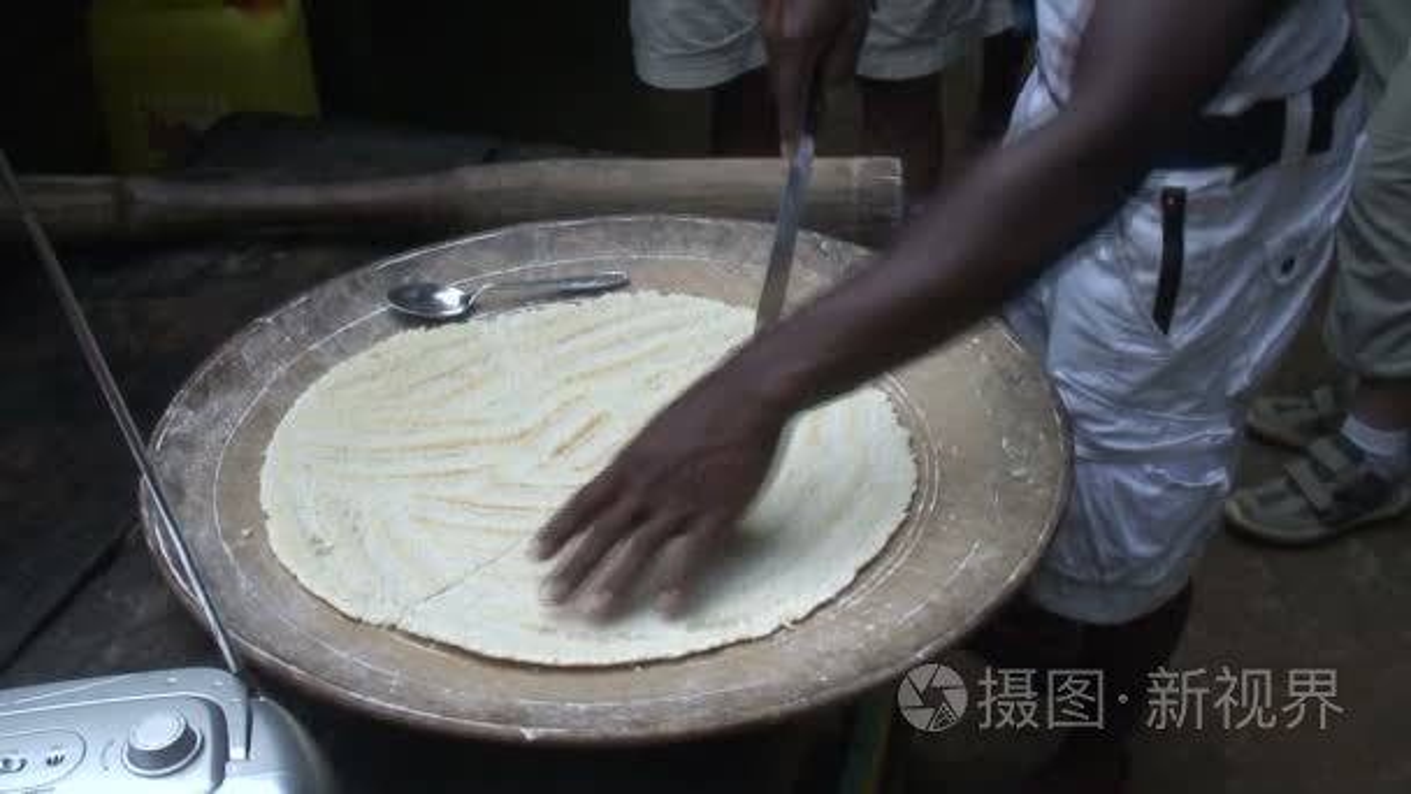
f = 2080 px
Prompt: distance from the pale yellow dough located at x=521, y=442 to the metal spoon located at x=465, y=300? (Unit: m) Reply in plain English.
Response: Measured in 3D, the distance from the pale yellow dough located at x=521, y=442 to the metal spoon located at x=465, y=300 is 0.18m.

Prompt: Depth to the pale yellow dough located at x=521, y=442, please. (Unit: m) Reply in plain English.
Response: From the lens, the pale yellow dough located at x=521, y=442 is about 1.49m away.

Prompt: What's the camera-distance offset of the spot at pixel x=365, y=240 beyond the white trousers located at x=1170, y=354? (Unit: m) Reply in plain English.
Response: The extra depth of the spot at pixel x=365, y=240 over the white trousers located at x=1170, y=354 is 0.32m.

Prompt: Report the depth difference of the spot at pixel x=1347, y=537 with respect to the metal spoon located at x=465, y=300. (Unit: m) Reply in plain English.
Response: Behind the metal spoon located at x=465, y=300, at a greater camera distance, sits the spot at pixel x=1347, y=537, by 0.68m.

